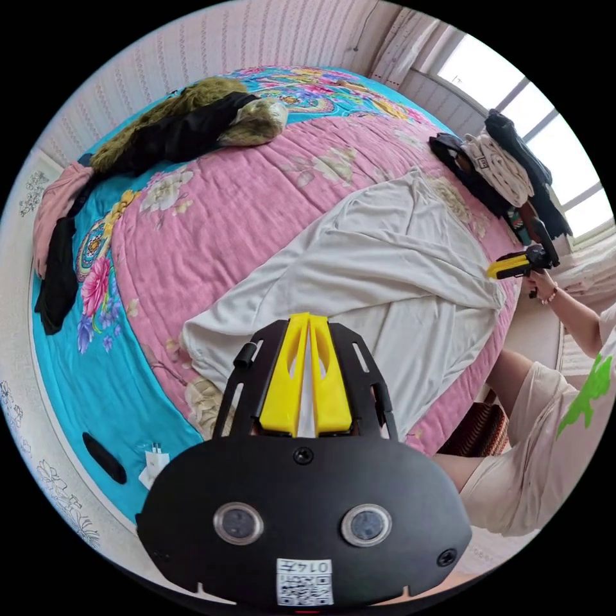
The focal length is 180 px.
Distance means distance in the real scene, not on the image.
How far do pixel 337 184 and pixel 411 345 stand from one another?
1.225ft

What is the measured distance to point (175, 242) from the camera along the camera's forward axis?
26.9 centimetres

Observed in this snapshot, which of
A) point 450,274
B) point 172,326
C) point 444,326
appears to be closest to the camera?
point 172,326

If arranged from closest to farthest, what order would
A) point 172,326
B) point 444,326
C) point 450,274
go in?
1. point 172,326
2. point 444,326
3. point 450,274

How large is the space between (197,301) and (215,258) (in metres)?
0.080

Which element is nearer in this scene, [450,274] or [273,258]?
[273,258]

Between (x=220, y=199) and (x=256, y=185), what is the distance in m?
0.080

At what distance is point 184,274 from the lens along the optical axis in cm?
26.5

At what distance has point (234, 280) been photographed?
0.279 meters

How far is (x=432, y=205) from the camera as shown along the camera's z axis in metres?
0.411

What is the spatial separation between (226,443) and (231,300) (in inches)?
9.97

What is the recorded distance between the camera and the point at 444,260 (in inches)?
14.59

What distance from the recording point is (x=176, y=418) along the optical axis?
0.235 m

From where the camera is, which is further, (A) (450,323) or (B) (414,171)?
(B) (414,171)

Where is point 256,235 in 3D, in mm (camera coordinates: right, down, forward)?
(-96, -139, 295)

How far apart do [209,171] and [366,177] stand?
0.385m

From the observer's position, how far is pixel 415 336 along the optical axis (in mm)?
299

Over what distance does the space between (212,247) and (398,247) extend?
0.366 metres

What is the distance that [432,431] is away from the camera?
0.296 m

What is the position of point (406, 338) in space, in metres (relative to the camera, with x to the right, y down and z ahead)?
(0.171, 0.043, 0.297)

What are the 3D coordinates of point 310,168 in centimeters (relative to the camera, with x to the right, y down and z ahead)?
(-0.2, -33.8, 33.9)

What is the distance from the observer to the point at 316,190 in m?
0.332

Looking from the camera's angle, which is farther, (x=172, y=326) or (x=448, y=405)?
(x=448, y=405)
